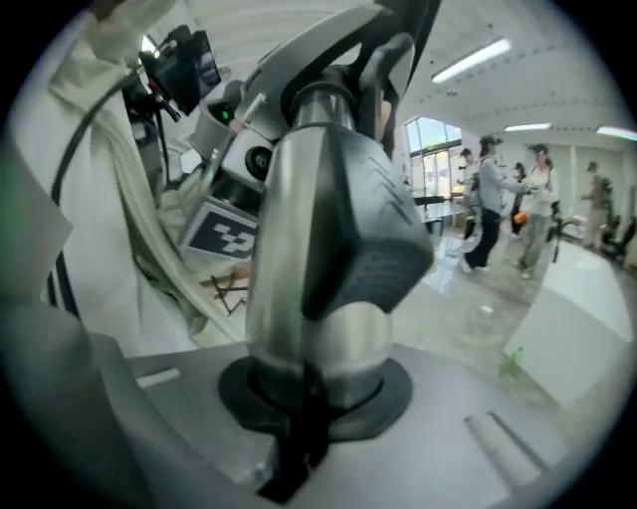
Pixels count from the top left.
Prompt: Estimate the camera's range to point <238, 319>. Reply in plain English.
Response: Roughly 1.38 metres from the viewpoint.

